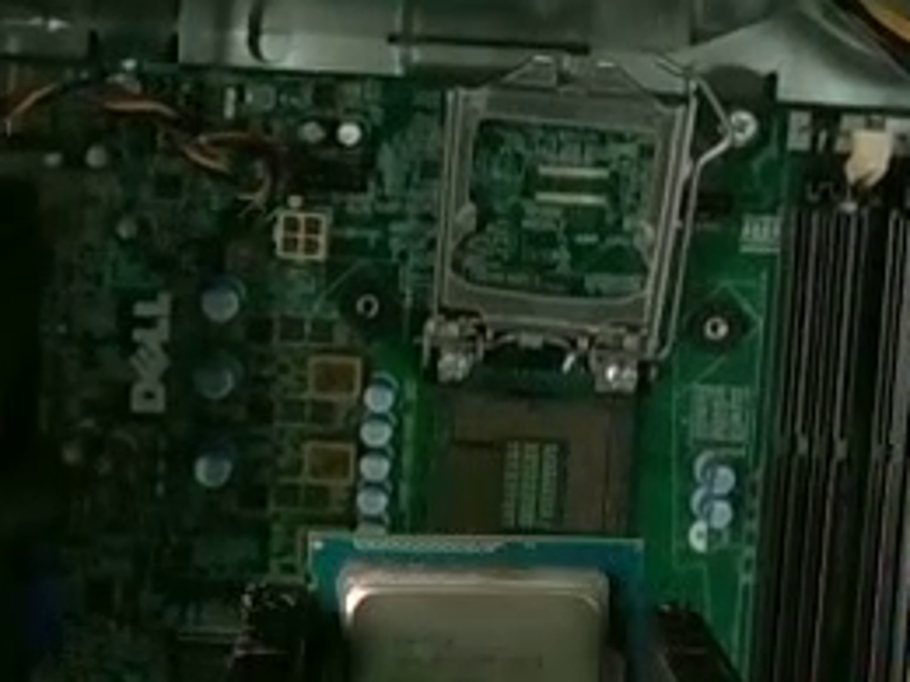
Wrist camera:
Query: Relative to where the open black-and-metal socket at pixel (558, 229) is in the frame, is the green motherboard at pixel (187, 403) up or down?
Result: down
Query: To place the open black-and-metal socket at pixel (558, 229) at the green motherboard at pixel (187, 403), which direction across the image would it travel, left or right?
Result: left
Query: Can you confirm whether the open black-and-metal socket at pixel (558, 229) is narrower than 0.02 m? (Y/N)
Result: N
